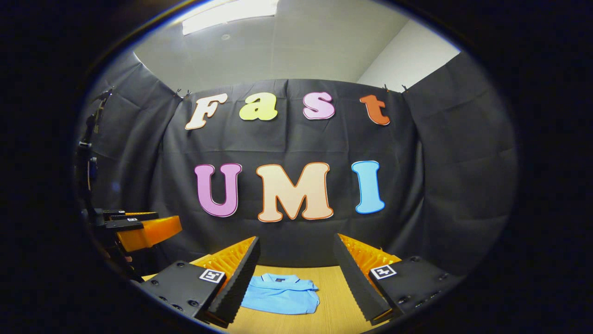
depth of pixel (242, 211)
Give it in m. I'd estimate 0.666 m.
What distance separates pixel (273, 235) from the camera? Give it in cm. Roughly 63.7 cm.
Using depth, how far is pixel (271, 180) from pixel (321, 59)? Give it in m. Somewhere around 2.184 m.
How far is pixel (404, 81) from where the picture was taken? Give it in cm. Close to 92.7 cm.
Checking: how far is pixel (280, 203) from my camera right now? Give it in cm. 67.0 cm, roughly.
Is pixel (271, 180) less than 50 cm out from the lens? nope
